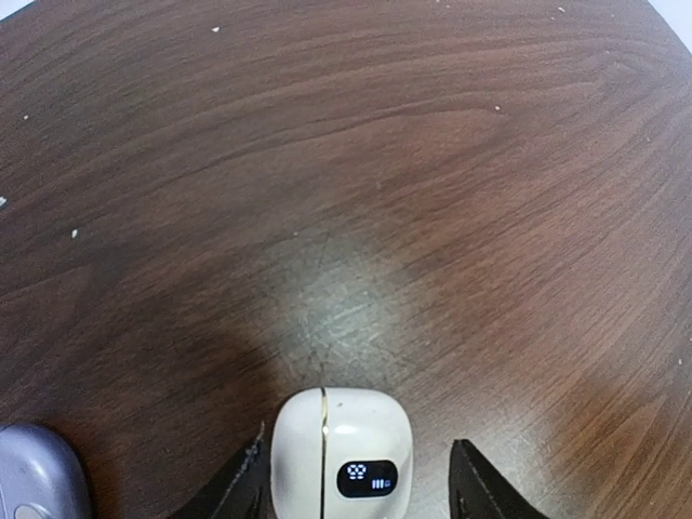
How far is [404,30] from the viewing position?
0.568ft

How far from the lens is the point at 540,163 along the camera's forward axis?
0.166m

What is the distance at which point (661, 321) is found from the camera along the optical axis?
0.162 metres

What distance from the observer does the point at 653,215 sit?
180mm

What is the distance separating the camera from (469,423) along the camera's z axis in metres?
0.129

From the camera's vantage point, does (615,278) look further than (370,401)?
Yes

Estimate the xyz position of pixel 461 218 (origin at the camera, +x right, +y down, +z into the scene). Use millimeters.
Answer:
(45, -22, 148)

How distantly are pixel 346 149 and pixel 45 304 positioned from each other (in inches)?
5.54

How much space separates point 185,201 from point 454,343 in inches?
4.64

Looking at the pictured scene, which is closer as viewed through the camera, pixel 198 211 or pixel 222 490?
pixel 222 490

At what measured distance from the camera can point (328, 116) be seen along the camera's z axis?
14.9cm

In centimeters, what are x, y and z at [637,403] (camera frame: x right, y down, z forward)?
(15.1, 7.1, 14.6)

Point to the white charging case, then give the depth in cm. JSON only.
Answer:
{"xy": [341, 454], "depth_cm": 9.6}

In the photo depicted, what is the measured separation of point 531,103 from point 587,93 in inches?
2.61

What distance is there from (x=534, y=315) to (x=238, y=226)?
128mm

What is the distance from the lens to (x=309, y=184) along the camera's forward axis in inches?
5.50

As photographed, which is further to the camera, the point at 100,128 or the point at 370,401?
the point at 100,128

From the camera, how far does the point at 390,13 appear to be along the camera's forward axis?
0.175 metres
